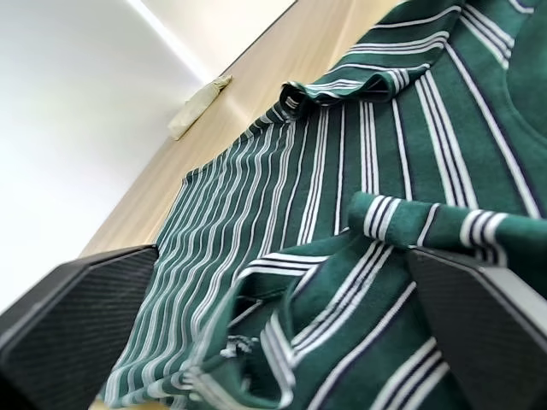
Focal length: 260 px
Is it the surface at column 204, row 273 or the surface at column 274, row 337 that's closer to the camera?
surface at column 274, row 337
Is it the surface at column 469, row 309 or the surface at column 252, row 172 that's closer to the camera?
surface at column 469, row 309
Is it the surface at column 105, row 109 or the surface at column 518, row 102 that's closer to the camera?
surface at column 518, row 102
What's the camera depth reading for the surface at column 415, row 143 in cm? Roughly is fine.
14
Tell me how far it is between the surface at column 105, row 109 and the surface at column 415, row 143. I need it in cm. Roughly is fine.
83
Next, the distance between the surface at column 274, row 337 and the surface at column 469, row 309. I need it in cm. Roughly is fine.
8
